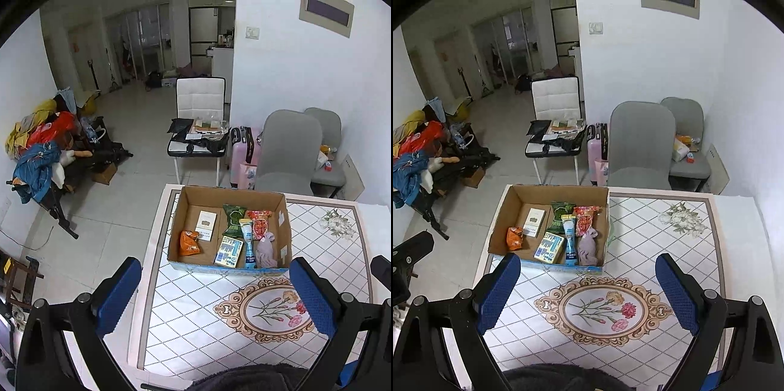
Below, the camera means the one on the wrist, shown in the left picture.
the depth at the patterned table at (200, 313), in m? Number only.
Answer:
0.481
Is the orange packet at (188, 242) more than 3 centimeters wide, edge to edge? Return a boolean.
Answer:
True
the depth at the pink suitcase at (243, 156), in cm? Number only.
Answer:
131.8
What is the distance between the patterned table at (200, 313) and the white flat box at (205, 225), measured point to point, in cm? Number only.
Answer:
28.7
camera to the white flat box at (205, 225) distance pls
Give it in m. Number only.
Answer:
0.622
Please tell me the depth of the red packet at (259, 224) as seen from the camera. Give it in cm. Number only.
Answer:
60.7
